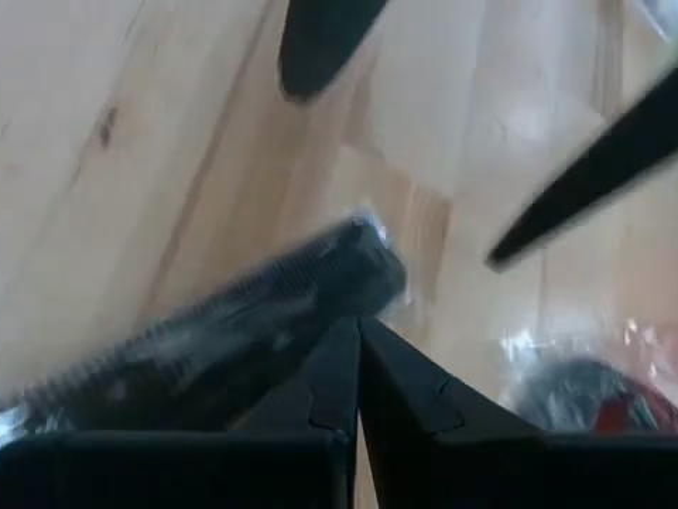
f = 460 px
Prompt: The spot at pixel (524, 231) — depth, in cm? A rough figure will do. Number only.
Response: 8

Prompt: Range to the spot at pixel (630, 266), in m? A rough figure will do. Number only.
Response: 0.19

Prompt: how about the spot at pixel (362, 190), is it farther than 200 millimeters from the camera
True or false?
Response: False

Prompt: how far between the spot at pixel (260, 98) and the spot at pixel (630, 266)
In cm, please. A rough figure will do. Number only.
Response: 17

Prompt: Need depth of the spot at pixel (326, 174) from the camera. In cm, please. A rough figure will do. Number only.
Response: 13

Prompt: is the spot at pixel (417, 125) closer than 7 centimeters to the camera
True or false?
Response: False

